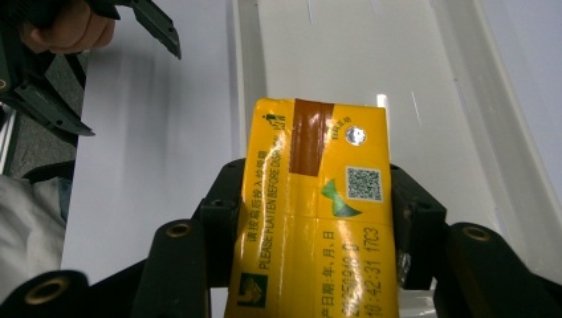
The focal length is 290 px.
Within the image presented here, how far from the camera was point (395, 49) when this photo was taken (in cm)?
27.5

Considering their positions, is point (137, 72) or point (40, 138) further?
point (40, 138)

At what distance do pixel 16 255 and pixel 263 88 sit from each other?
32.8 centimetres

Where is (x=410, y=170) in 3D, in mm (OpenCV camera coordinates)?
(107, 9, 237)

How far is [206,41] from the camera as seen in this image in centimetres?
30.1

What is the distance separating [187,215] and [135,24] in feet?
0.742

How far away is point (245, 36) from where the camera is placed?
10.63 inches

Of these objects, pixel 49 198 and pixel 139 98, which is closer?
pixel 139 98

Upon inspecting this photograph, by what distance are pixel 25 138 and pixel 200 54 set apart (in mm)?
1183

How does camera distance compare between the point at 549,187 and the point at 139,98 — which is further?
the point at 139,98

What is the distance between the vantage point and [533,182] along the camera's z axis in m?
0.195

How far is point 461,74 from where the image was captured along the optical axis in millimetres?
257

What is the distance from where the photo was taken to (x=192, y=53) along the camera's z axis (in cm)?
29.8

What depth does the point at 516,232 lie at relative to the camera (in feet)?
0.693

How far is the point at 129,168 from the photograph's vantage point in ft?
0.866

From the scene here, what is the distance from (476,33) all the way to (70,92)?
1271 millimetres

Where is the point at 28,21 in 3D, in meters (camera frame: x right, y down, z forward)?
(-0.177, -0.096, 0.201)
